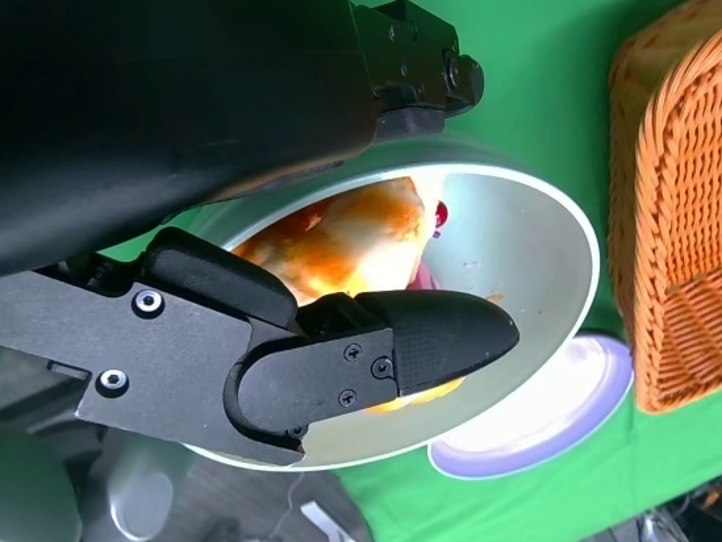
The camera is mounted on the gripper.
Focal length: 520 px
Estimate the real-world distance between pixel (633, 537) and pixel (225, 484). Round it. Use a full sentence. Going straight from pixel (633, 537) to pixel (225, 484) covers 2.6m.
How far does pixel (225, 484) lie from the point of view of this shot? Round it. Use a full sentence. The camera is separated from pixel (225, 484) by 1.5m.
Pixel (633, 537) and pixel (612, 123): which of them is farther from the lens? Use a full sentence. Of the two, pixel (633, 537) and pixel (612, 123), the farther is pixel (633, 537).
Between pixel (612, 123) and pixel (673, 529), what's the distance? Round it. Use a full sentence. The distance from pixel (612, 123) to pixel (673, 529) is 3.2m.
